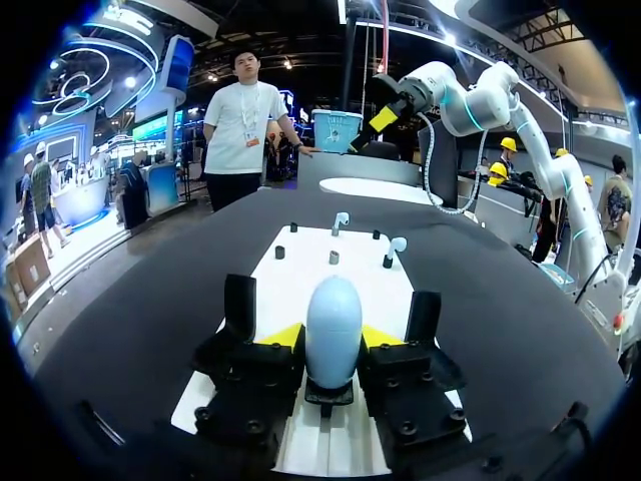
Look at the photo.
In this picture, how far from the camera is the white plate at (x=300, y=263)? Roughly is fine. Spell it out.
twenty-two centimetres
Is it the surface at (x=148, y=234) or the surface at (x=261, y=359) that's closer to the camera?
the surface at (x=261, y=359)
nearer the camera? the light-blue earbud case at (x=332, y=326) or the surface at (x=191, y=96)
the light-blue earbud case at (x=332, y=326)
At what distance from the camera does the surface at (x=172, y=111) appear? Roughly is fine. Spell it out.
two hundred eleven centimetres
